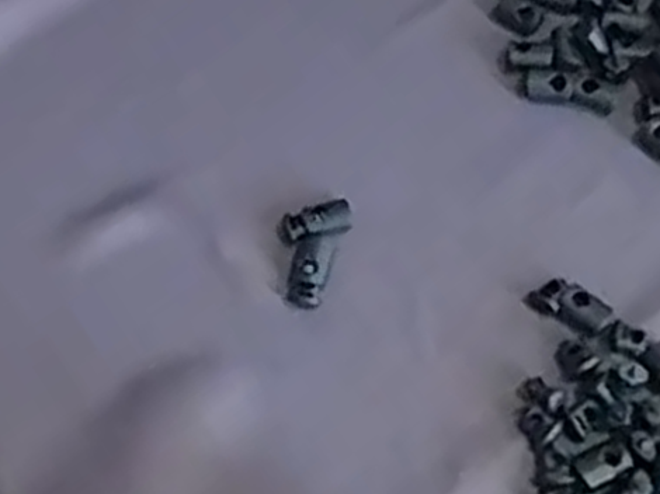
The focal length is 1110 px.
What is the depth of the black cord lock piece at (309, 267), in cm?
33.1
